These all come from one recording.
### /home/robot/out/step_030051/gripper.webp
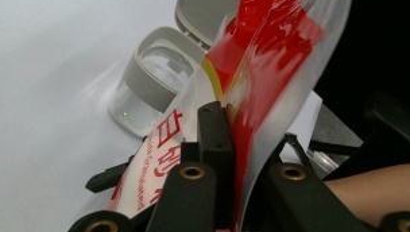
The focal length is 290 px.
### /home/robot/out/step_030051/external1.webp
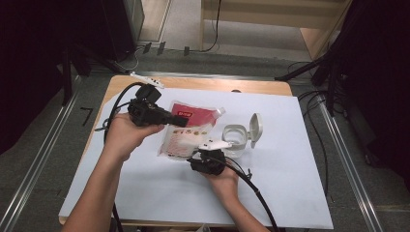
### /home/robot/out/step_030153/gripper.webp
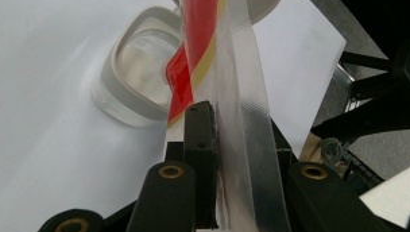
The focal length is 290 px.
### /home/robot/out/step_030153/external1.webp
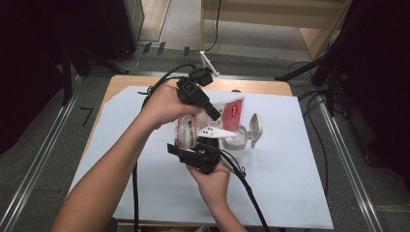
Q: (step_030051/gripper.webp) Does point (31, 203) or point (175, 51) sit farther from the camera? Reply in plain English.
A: I'd go with point (175, 51).
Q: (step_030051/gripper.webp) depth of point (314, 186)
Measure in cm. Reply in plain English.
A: Roughly 7.0 cm.
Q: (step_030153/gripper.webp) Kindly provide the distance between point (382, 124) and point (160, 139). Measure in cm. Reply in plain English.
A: They're about 43.1 cm apart.
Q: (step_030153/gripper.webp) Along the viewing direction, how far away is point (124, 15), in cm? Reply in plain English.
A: Depth: 31.6 cm.
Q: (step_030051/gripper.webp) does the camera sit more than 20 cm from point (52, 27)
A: Yes.
